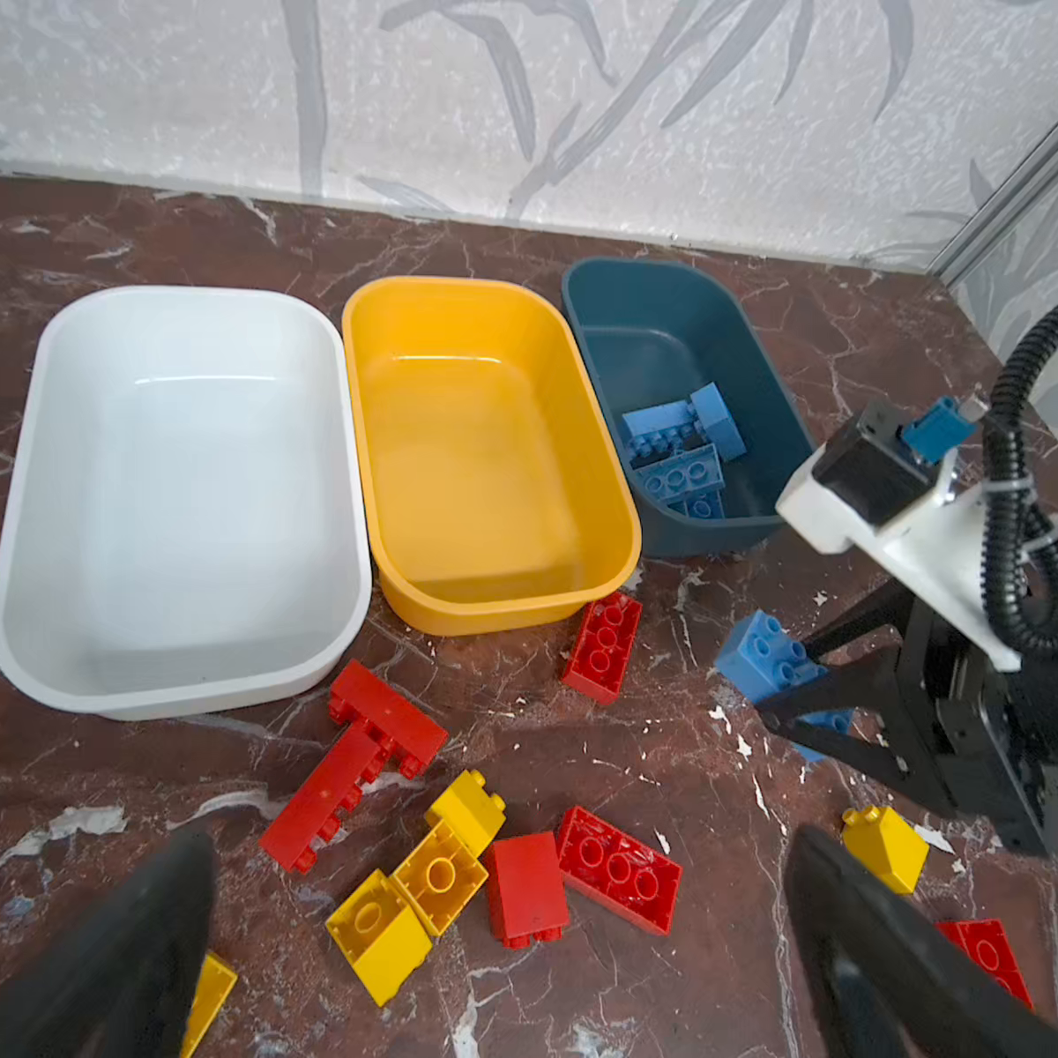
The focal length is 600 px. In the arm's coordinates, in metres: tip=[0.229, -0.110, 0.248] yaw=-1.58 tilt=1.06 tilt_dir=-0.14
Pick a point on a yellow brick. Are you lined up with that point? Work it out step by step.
Yellow brick: pixel (381, 938)
Where the gripper would land, going straight down: (378, 917)
Gap right in the image ≈ 0.002 m
Gap up in the image ≈ -0.008 m
Image right, in the arm's axes = (cos(yaw), sin(yaw)) = (cos(-1.58), sin(-1.58)) = (-0.009, -1.000)
Image up, in the arm's axes = (-sin(yaw), cos(yaw)) = (1.000, -0.009)
Move = gap right * image right + gap up * image up = 0.002 * (-0.009, -1.000) + (-0.008) * (1.000, -0.009) = (-0.008, -0.002) m
Target = tip + move = (0.229, -0.110) + (-0.008, -0.002) = (0.221, -0.112) m
Length of the move = sqrt((-0.008)^2 + (-0.002)^2) = 0.008 m
Lined up (within 0.02 m)? 0.008 < 0.02, so yes
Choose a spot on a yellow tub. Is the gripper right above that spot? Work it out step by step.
Yellow tub: pixel (504, 534)
Where the gripper would land, going straight down: (378, 917)
Gap right in the image ≈ 0.066 m
Gap up in the image ≈ 0.212 m
Image right, in the arm's axes = (cos(yaw), sin(yaw)) = (cos(-1.58), sin(-1.58)) = (-0.009, -1.000)
Image up, in the arm's axes = (-sin(yaw), cos(yaw)) = (1.000, -0.009)
Move = gap right * image right + gap up * image up = 0.066 * (-0.009, -1.000) + 0.212 * (1.000, -0.009) = (0.211, -0.068) m
Target = tip + move = (0.229, -0.110) + (0.211, -0.068) = (0.440, -0.178) m
Length of the move = sqrt(0.211^2 + (-0.068)^2) = 0.222 m
Lined up (within 0.02 m)? 0.222 >= 0.02, so no
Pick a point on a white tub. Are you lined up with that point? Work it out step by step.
White tub: pixel (181, 589)
Where the gripper would land, going straight down: (378, 917)
Gap right in the image ≈ -0.126 m
Gap up in the image ≈ 0.152 m
Image right, in the arm's axes = (cos(yaw), sin(yaw)) = (cos(-1.58), sin(-1.58)) = (-0.009, -1.000)
Image up, in the arm's axes = (-sin(yaw), cos(yaw)) = (1.000, -0.009)
Move = gap right * image right + gap up * image up = -0.126 * (-0.009, -1.000) + 0.152 * (1.000, -0.009) = (0.153, 0.125) m
Target = tip + move = (0.229, -0.110) + (0.153, 0.125) = (0.382, 0.015) m
Length of the move = sqrt(0.153^2 + 0.125^2) = 0.198 m
Lined up (within 0.02 m)? 0.198 >= 0.02, so no
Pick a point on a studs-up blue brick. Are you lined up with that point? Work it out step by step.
Studs-up blue brick: pixel (716, 420)
Where the gripper would land, going straight down: (378, 917)
Gap right in the image ≈ 0.216 m
Gap up in the image ≈ 0.295 m
Image right, in the arm's axes = (cos(yaw), sin(yaw)) = (cos(-1.58), sin(-1.58)) = (-0.009, -1.000)
Image up, in the arm's axes = (-sin(yaw), cos(yaw)) = (1.000, -0.009)
Move = gap right * image right + gap up * image up = 0.216 * (-0.009, -1.000) + 0.295 * (1.000, -0.009) = (0.293, -0.219) m
Target = tip + move = (0.229, -0.110) + (0.293, -0.219) = (0.522, -0.329) m
Length of the move = sqrt(0.293^2 + (-0.219)^2) = 0.366 m
Lined up (within 0.02 m)? 0.366 >= 0.02, so no
